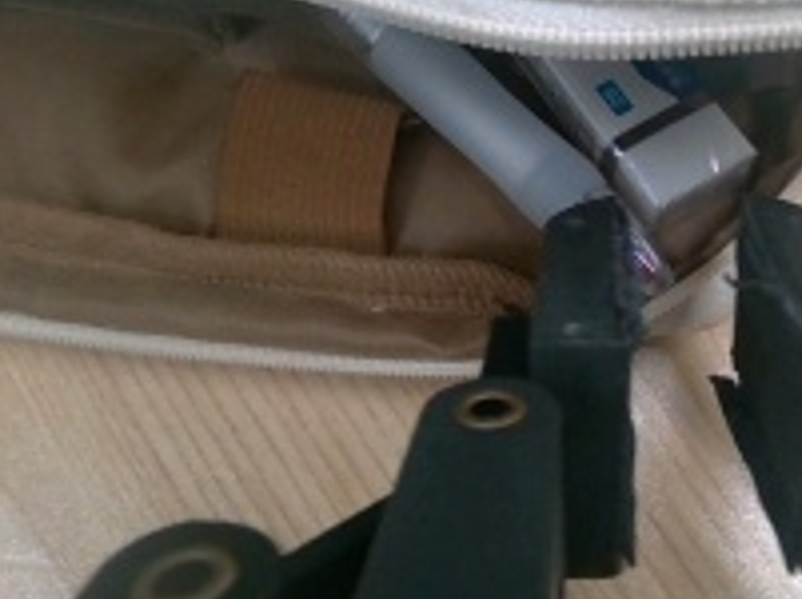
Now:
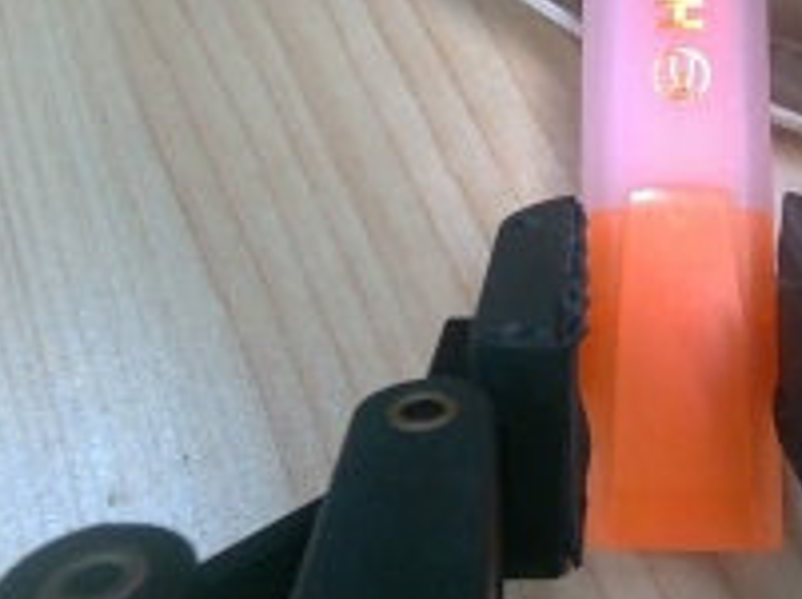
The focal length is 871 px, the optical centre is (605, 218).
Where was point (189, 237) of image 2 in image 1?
out of view
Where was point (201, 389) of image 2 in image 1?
out of view
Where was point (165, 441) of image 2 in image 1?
out of view
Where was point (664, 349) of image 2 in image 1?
out of view
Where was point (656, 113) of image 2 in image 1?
out of view
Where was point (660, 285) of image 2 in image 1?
out of view
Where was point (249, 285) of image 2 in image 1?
out of view
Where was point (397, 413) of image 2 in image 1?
on the gripper
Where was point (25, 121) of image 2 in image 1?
out of view
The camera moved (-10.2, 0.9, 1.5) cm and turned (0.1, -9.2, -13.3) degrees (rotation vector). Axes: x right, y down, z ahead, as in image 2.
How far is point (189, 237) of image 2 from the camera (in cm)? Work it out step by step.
Same point in image 1: out of view, so can't triangulate
Depth ≈ 12.7 cm
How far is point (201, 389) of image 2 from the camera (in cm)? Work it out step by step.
Same point in image 1: out of view, so can't triangulate
Depth ≈ 11.9 cm
